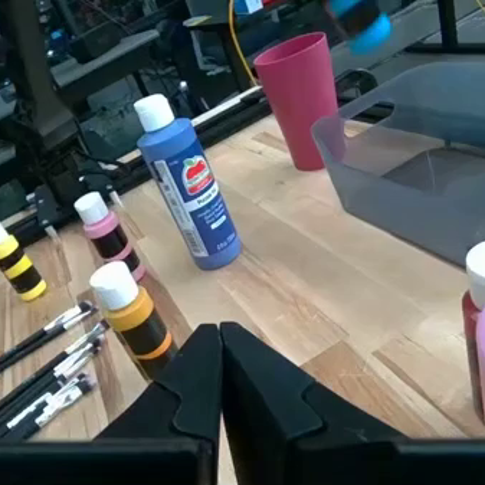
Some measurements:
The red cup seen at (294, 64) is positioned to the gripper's right.
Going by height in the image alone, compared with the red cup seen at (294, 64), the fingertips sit lower.
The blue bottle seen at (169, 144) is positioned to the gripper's left.
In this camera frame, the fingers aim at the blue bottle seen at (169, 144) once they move up.
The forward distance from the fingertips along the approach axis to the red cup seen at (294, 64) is 406 mm.
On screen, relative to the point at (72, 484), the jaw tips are higher.
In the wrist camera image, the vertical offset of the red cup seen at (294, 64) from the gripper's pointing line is 77 mm up.
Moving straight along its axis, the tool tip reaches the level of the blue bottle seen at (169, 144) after 298 mm.
